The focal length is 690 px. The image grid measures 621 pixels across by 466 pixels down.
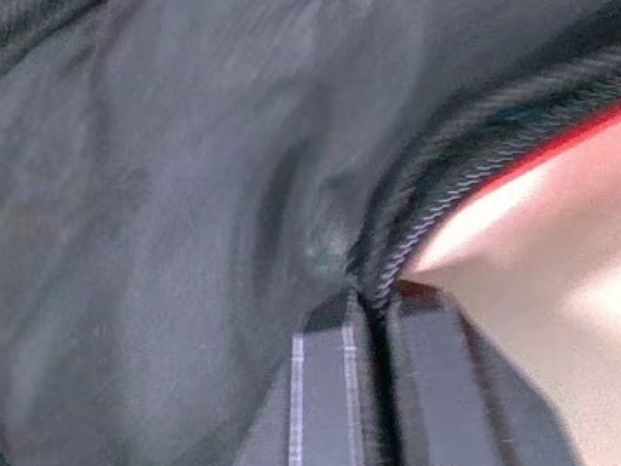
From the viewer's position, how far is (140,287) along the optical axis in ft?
0.402

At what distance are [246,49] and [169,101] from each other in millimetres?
20

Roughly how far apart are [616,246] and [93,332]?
91 millimetres

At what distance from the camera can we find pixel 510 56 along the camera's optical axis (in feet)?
0.315

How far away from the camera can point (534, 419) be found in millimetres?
65

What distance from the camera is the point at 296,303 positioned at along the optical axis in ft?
0.339

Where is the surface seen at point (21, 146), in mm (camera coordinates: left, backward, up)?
(66, -157, 20)

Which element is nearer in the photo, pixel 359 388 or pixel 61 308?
pixel 359 388

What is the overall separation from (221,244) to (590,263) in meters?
0.060

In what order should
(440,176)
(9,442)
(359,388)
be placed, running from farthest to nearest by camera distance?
1. (9,442)
2. (440,176)
3. (359,388)

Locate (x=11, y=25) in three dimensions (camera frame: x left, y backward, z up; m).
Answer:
(0.070, -0.163, 0.049)

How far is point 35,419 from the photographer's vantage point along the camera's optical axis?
0.407ft

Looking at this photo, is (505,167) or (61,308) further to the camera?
(61,308)

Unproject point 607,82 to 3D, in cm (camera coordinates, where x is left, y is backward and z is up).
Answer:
(-3.8, -8.8, 1.9)

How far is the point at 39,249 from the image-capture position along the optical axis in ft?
0.465

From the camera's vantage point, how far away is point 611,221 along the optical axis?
110 mm

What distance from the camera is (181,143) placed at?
0.433 feet

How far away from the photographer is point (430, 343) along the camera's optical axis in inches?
2.93

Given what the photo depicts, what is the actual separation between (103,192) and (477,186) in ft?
0.261

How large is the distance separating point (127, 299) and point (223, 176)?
28 mm

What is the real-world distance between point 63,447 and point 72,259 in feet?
0.120

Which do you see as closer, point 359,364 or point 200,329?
point 359,364

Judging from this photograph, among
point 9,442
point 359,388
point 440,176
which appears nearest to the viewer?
point 359,388
